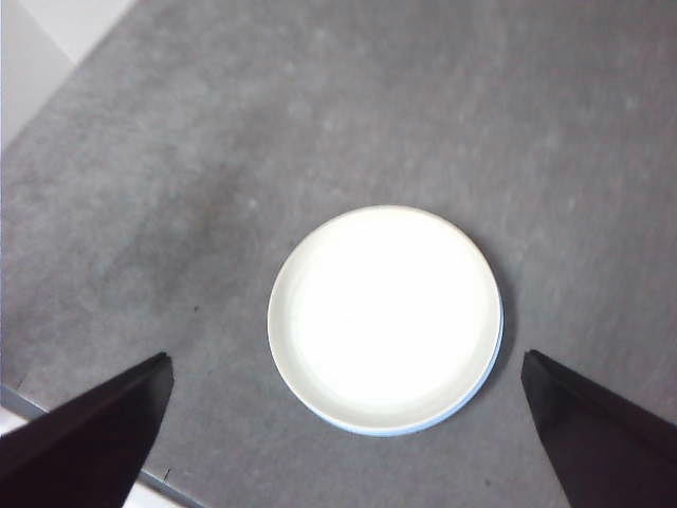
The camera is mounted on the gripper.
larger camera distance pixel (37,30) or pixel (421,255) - pixel (37,30)
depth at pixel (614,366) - 37.0 cm
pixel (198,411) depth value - 44.6 cm
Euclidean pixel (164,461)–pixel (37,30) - 129.2 cm
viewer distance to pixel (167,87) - 70.1 cm
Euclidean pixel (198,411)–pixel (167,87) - 48.2 cm
